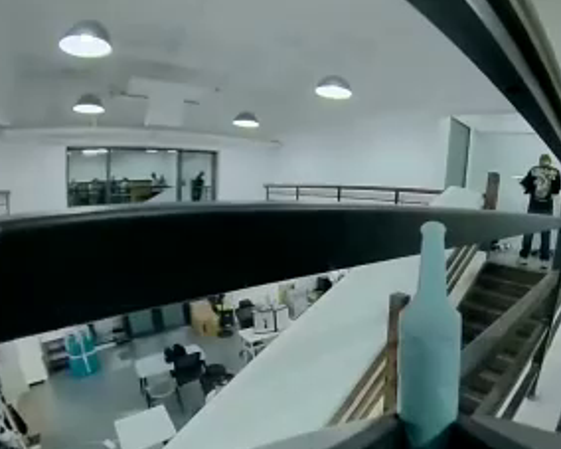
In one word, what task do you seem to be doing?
Carrying
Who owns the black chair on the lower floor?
I can't tell from the photo who owns the black chair.
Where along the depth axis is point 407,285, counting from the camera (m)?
2.77 m
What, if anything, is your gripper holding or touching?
My gripper appears to be holding a pale blue-green bottle-shaped object.
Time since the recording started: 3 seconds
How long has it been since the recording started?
It has been 3 seconds since the recording started.
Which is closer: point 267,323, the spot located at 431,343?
The spot located at 431,343
